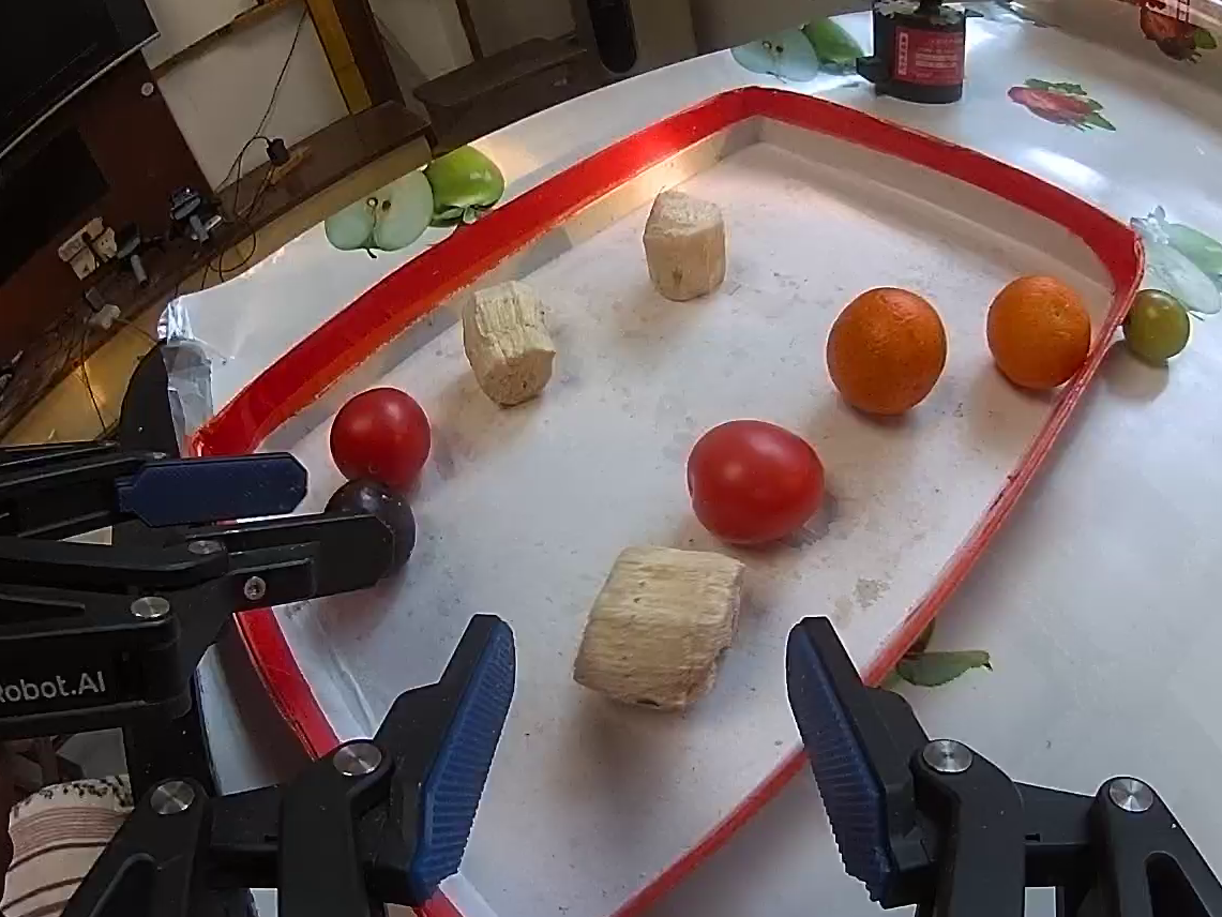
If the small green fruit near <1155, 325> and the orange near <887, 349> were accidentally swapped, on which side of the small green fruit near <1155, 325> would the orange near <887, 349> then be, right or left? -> Right.
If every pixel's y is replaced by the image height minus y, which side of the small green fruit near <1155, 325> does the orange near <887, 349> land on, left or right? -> Left.
